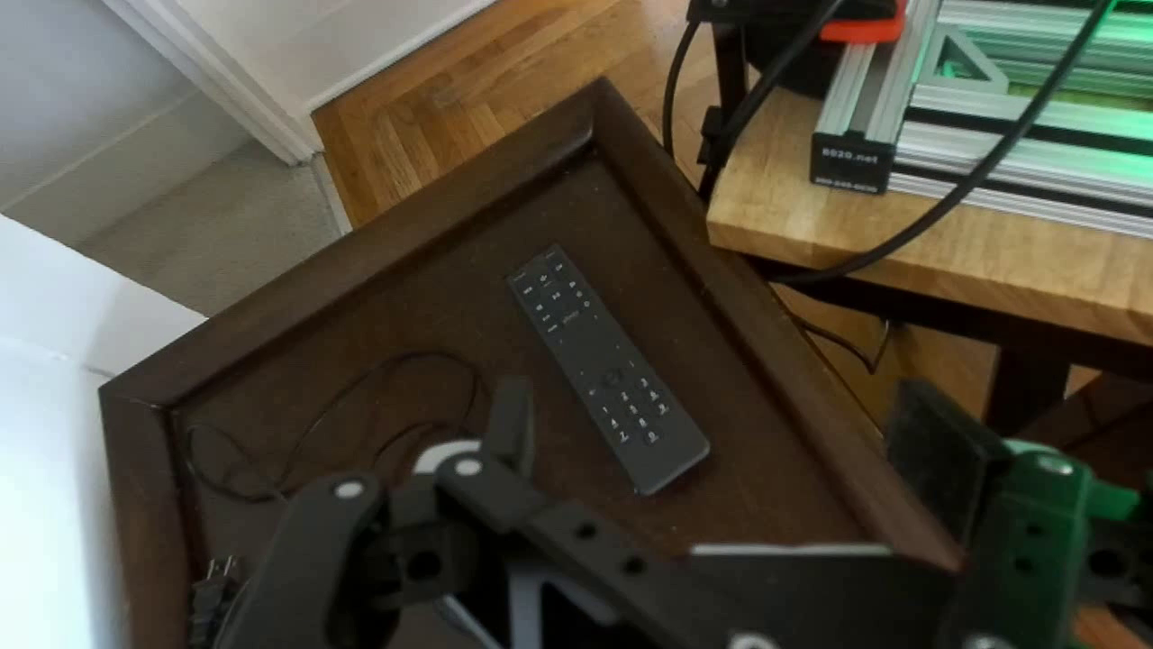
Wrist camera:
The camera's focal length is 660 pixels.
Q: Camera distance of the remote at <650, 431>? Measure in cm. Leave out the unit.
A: 36.5
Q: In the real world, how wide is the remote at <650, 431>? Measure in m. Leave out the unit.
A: 0.043
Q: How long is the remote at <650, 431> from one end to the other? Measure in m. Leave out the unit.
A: 0.162
